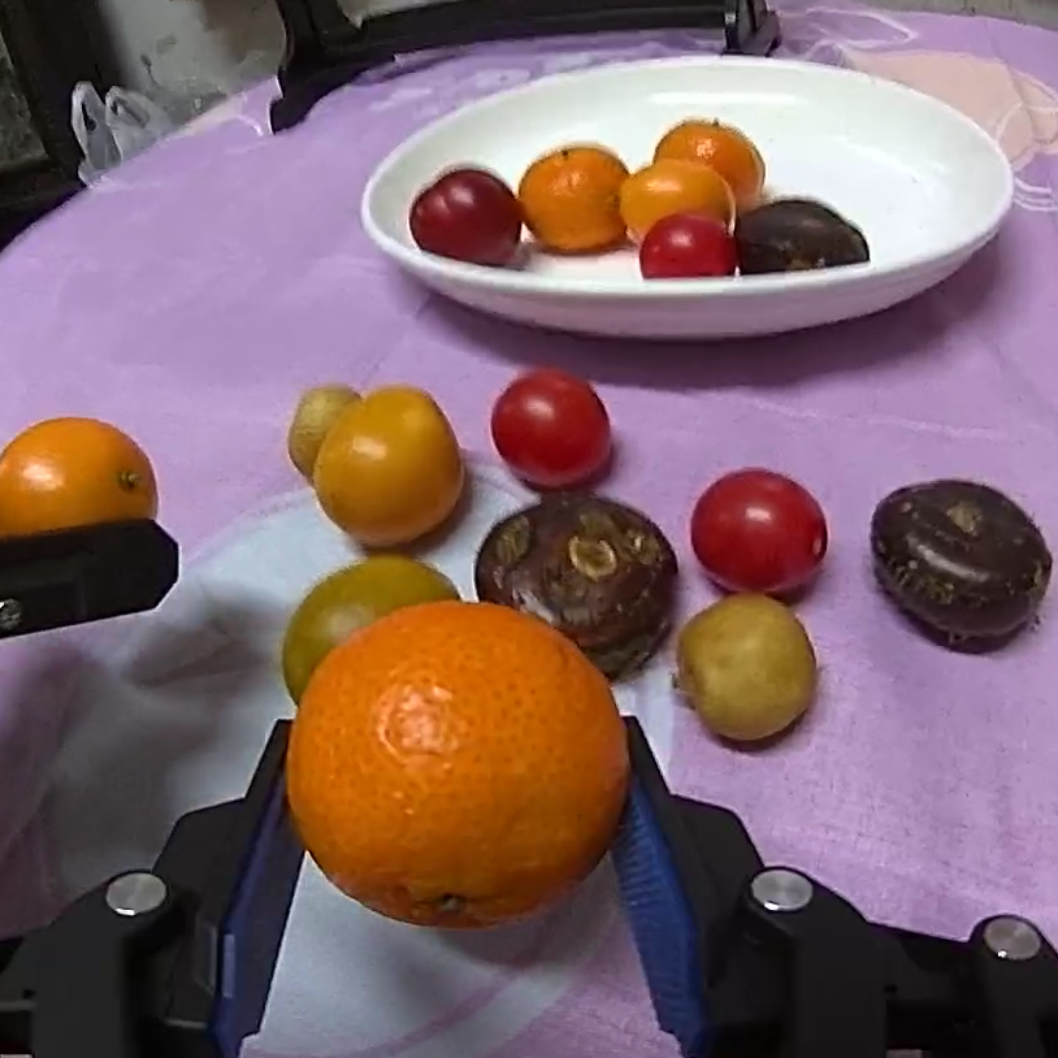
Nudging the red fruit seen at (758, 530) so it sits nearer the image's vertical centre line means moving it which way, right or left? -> left
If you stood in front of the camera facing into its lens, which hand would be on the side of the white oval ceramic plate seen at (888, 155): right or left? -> left
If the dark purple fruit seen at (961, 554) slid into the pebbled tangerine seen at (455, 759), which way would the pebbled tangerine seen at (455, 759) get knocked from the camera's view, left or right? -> left
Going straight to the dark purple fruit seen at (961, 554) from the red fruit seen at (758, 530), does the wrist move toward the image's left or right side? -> right
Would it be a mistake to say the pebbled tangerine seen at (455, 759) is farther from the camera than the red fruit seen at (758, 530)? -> yes
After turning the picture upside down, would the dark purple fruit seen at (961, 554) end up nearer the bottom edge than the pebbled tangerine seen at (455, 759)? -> yes
